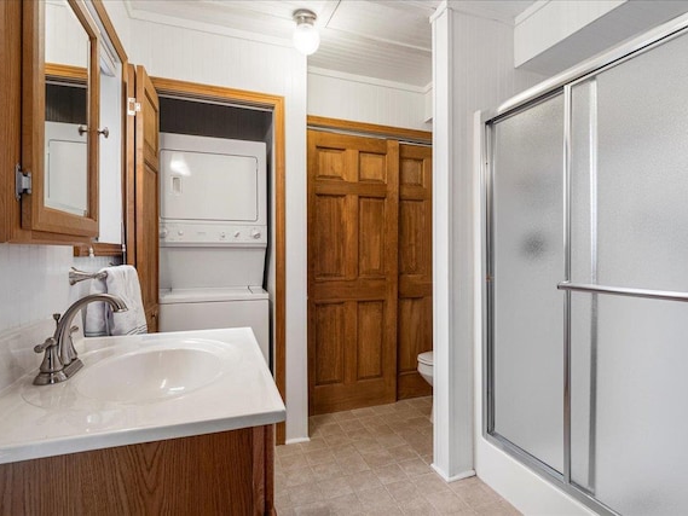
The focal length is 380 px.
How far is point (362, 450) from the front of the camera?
2.27 meters

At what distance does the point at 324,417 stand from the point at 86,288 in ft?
6.09

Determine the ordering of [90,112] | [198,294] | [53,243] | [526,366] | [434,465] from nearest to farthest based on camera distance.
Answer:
[53,243], [90,112], [526,366], [434,465], [198,294]

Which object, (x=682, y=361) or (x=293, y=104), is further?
(x=293, y=104)

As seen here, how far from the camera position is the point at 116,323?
58.2 inches

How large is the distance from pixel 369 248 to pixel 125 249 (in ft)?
5.33

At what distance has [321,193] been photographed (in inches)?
109

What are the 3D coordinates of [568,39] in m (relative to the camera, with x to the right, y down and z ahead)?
(1.09, -1.06, 1.81)

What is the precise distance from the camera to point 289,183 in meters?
2.36

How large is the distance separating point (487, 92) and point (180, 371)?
1.96 m

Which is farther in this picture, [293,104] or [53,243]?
[293,104]

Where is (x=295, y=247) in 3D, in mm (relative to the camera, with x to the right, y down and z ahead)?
(-297, -67, 2389)

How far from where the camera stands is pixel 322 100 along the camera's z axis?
2816 millimetres

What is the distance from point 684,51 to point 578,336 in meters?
1.01

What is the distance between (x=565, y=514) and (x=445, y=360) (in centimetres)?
76

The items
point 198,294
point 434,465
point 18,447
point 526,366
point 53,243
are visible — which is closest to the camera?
point 18,447

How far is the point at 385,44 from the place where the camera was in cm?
242

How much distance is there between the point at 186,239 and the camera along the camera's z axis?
8.33ft

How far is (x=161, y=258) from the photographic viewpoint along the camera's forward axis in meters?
2.55

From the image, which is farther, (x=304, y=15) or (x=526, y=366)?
(x=304, y=15)

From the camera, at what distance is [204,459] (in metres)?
0.75

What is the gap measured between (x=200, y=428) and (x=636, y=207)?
1451 mm

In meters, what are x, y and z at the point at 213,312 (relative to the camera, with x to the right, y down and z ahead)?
(-0.80, 0.34, 2.39)
